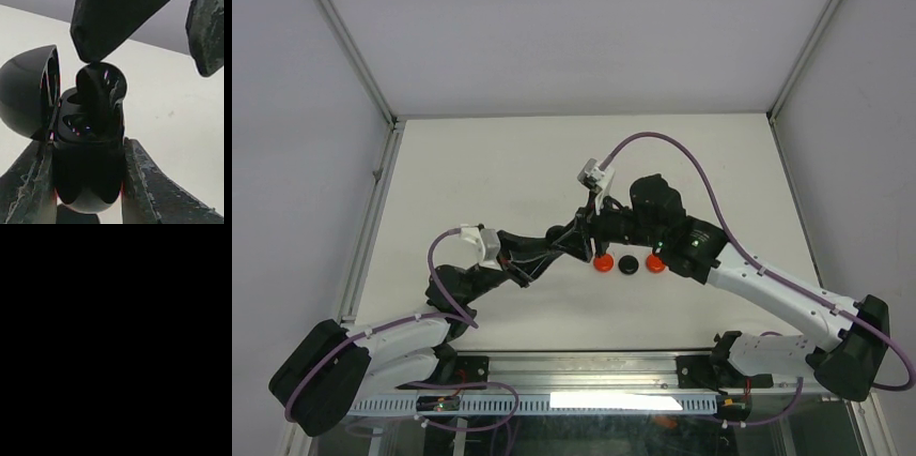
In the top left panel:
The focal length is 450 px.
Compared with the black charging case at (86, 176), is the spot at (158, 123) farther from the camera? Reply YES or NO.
YES
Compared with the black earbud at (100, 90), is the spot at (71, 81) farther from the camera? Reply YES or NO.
YES
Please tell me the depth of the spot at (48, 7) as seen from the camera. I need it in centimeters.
roughly 87.6 centimeters
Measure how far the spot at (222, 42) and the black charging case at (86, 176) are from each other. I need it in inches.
roughly 2.0 inches
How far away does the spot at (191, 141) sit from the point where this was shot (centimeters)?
roughly 55.7 centimeters
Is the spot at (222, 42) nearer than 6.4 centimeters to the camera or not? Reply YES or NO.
NO
